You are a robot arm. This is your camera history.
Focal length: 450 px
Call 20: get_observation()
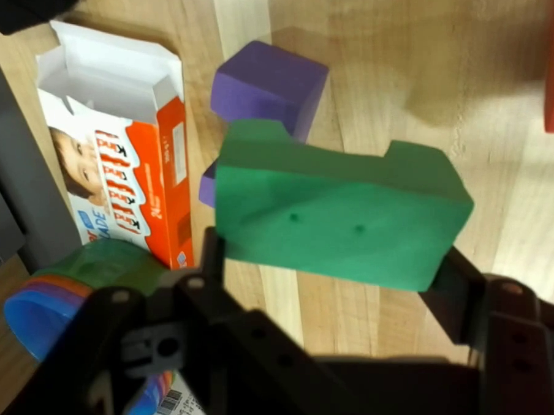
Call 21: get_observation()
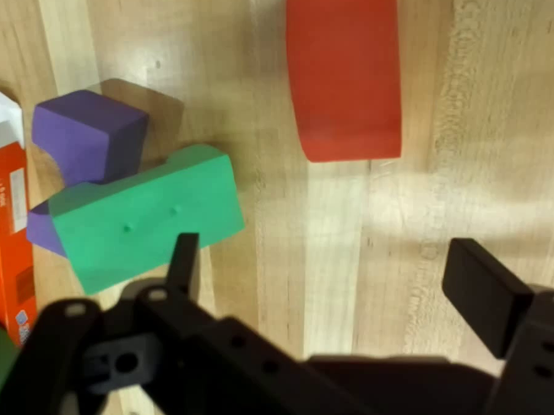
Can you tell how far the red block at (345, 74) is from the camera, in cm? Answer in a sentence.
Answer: The red block at (345, 74) sits about 15.4 cm away.
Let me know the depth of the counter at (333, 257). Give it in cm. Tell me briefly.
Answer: About 23.0 cm.
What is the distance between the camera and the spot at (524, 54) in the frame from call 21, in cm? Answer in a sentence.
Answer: The spot at (524, 54) in the frame from call 21 sits about 17.7 cm away.
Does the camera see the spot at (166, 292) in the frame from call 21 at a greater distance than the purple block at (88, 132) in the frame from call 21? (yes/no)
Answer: No
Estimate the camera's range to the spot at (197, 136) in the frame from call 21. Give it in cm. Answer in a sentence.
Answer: Its depth is about 22.0 cm.
